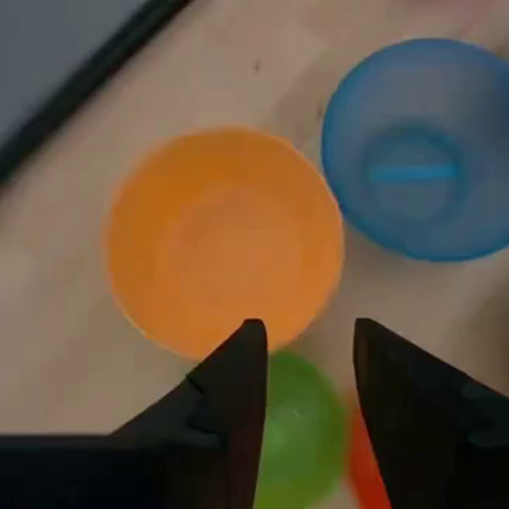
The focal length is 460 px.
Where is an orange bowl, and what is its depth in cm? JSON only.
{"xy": [224, 242], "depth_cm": 38.0}
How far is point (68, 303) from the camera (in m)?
0.38
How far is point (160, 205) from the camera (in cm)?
35.0
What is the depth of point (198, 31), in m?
0.42
